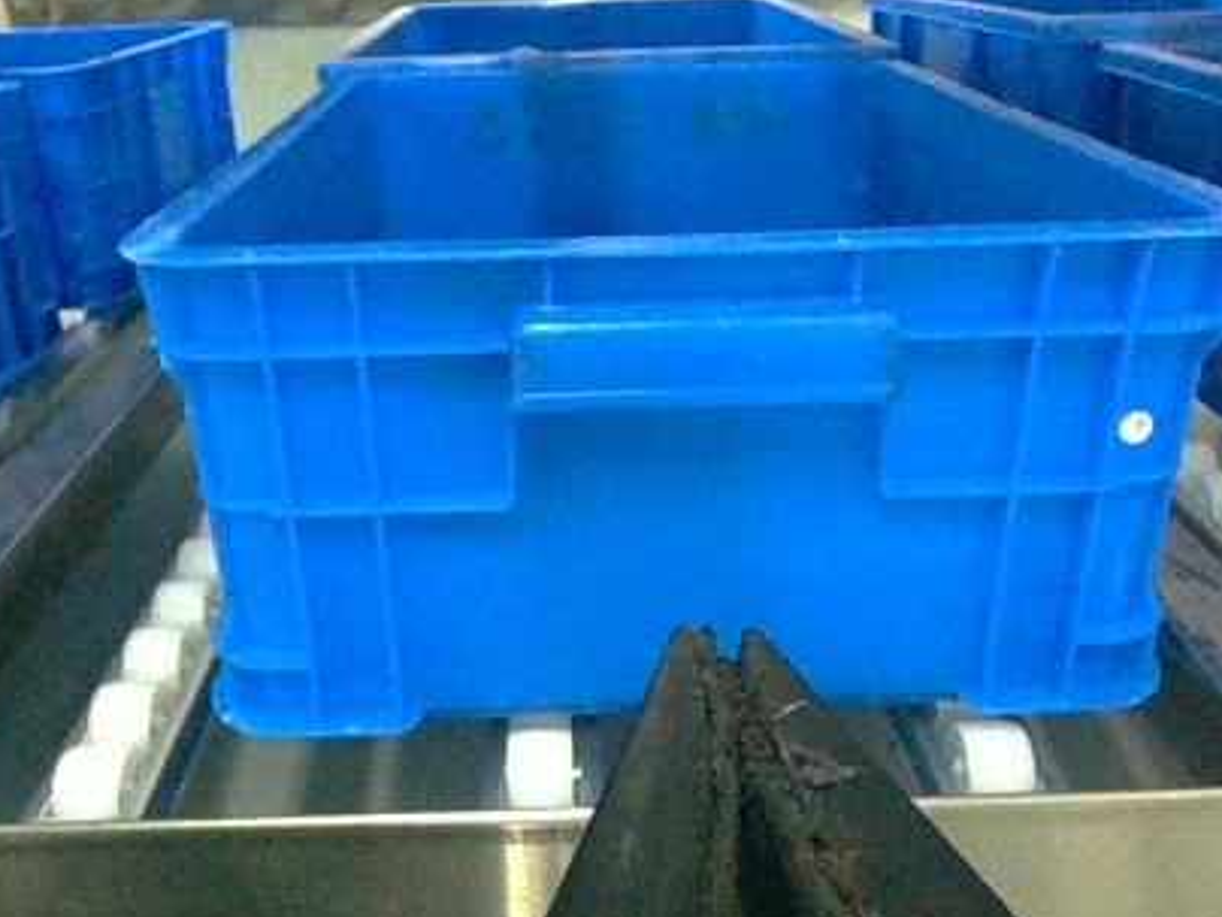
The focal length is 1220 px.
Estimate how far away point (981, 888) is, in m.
0.070
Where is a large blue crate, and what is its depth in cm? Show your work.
Pixel: (700, 373)
Edge pixels: (188, 403), (1194, 370)
Apparent size = sqrt((1194 - 188)^2 + (403 - 370)^2) = 1007 px
Physical size: about 28.7 cm
Distance = focal length * physical size / apparent size = 1220 * 28.7 / 1007 = 34.8 cm
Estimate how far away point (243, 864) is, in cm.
33.7
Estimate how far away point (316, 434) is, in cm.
34.5
